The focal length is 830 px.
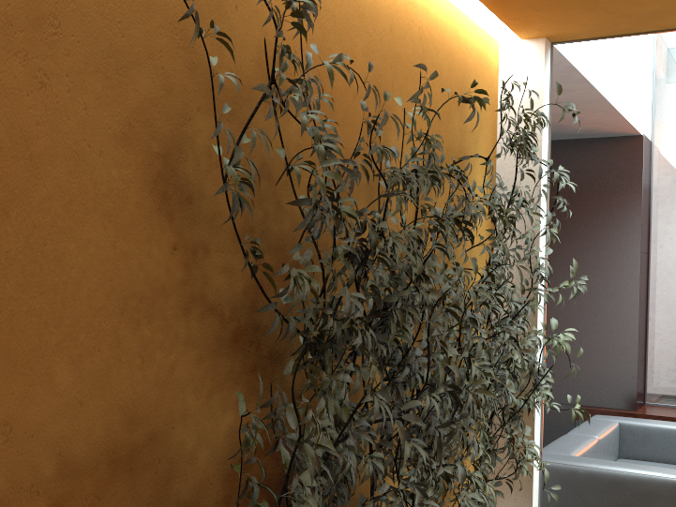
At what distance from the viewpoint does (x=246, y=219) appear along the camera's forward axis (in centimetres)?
249

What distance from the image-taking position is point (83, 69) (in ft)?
6.31

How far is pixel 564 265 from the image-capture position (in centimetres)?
752

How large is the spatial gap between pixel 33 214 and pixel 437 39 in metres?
2.45

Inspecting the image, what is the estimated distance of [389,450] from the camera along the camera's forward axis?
2809mm

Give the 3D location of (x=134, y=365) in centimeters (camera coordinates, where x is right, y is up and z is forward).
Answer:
(-51, -28, 207)

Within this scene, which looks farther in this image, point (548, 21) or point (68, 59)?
point (548, 21)

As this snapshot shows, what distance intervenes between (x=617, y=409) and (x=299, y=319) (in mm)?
5599

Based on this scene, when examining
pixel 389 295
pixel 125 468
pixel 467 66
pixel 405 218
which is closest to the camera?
pixel 125 468

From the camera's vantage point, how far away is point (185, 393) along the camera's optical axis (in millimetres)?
2245

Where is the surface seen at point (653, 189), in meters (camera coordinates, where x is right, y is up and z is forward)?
(2.89, 0.58, 7.63)

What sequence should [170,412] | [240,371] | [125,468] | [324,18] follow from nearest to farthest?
[125,468] → [170,412] → [240,371] → [324,18]

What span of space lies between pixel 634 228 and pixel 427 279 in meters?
5.04

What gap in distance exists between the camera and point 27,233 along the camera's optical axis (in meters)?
1.78

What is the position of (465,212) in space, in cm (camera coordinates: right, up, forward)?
(49, 16, 320)

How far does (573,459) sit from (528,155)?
198 centimetres

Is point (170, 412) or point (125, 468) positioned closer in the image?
point (125, 468)

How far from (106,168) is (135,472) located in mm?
762

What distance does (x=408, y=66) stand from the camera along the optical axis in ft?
11.5

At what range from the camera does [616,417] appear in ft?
21.0

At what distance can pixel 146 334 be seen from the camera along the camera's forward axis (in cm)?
211

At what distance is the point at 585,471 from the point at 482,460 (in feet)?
4.93

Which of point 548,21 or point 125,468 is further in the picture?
point 548,21
